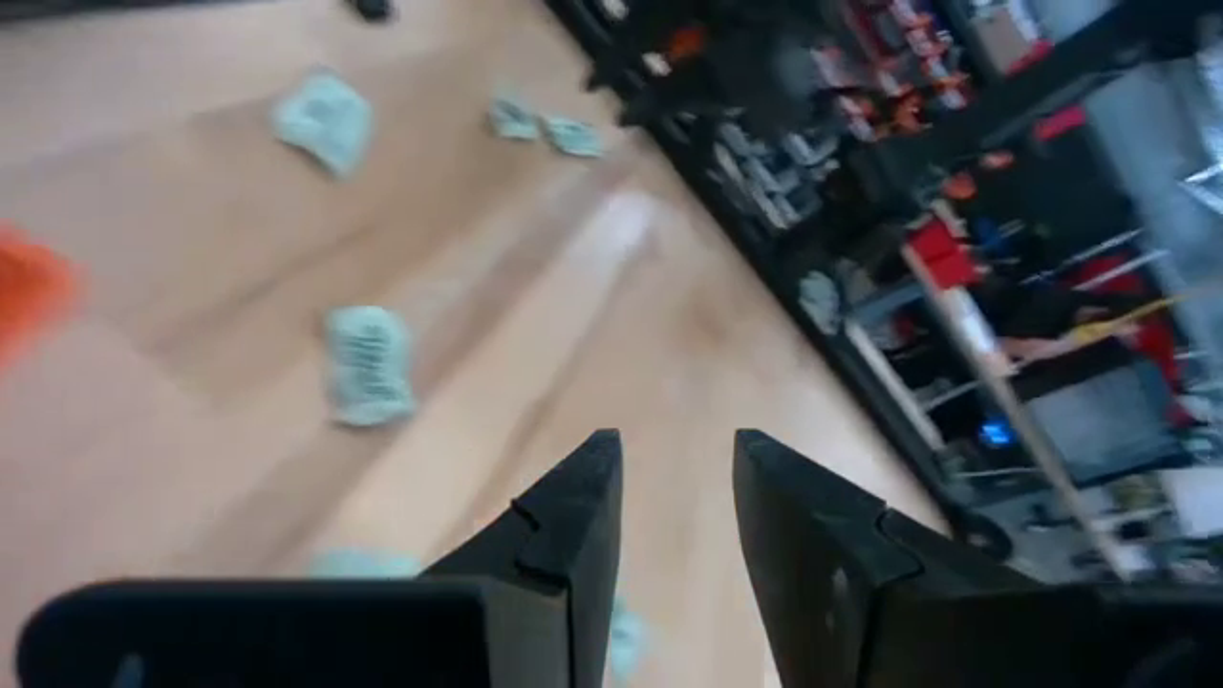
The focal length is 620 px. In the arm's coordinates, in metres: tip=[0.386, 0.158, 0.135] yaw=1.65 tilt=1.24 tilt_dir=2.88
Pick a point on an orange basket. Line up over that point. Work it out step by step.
Orange basket: at (35, 274)
Spot straight below the gripper: (323, 640)
Offset right in the image ≈ -0.100 m
Offset up in the image ≈ 0.034 m
Image right, in the arm's axes = (cos(yaw), sin(yaw)) = (cos(1.65), sin(1.65)) = (-0.079, 0.997)
Image up, in the arm's axes = (-sin(yaw), cos(yaw)) = (-0.997, -0.079)
Move = offset right × image right + offset up × image up = -0.100 × (-0.079, 0.997) + 0.034 × (-0.997, -0.079) = (-0.026, -0.102) m
New position = tip + move = (0.386, 0.158) + (-0.026, -0.102) = (0.360, 0.056) m
Length of the move = √((-0.026)² + (-0.102)²) = 0.105 m
Lined up before moving (within 0.02 m)? 0.105 ≥ 0.02, so no
